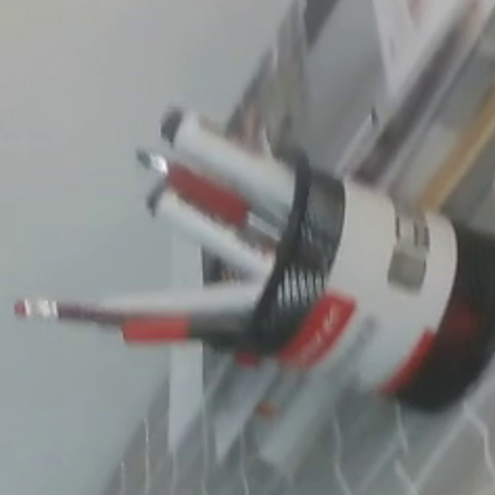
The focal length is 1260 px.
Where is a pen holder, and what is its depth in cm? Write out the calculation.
Location: (385, 295)
Edge pixels: (353, 380), (410, 214)
Size in the image = sqrt((410 - 353)^2 + (380 - 214)^2) = 176 px
Real size ≈ 7.1 cm
Distance from the camera = focal length * real size / size in the image = 1260 * 7.1 / 176 = 50.8 cm
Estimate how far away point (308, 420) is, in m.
0.651
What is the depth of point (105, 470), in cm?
105.0
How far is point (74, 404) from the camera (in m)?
1.002
